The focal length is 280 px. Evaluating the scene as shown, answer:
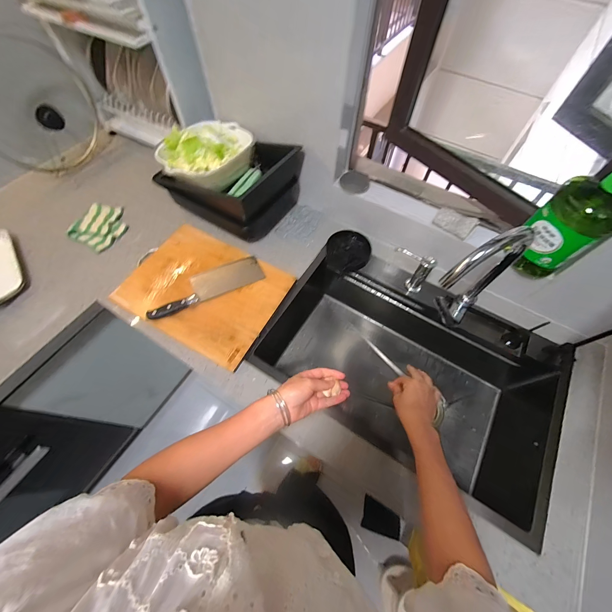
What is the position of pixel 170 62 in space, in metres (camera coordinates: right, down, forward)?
(-0.330, -0.593, 0.671)

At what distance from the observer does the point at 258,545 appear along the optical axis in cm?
28.1

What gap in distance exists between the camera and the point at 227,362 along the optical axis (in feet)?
2.027

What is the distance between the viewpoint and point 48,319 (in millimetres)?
659

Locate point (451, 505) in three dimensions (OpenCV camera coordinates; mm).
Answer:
(198, 271, 375)

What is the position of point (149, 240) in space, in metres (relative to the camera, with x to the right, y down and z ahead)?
(-0.452, -0.189, 0.798)

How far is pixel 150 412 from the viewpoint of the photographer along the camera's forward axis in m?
1.229

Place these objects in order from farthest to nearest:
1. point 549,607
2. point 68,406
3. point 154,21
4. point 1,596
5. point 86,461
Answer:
point 86,461 → point 68,406 → point 154,21 → point 549,607 → point 1,596

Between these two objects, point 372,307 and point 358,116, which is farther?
point 372,307

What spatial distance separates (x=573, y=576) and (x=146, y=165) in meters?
1.486

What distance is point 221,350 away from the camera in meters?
0.627

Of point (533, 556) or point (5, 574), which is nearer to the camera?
point (5, 574)

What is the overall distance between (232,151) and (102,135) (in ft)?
1.856

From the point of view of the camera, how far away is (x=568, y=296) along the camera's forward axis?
24.57 inches

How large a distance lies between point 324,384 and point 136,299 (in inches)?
19.80

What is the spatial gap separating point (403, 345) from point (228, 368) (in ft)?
1.812

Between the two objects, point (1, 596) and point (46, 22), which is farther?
point (46, 22)

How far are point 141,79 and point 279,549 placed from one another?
112.8cm

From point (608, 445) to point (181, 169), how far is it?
42.52 inches

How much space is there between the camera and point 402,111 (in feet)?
2.490

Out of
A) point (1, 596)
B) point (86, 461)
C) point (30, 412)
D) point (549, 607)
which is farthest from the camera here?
point (86, 461)

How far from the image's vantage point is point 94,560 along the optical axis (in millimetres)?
213

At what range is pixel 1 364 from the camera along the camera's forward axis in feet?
1.963
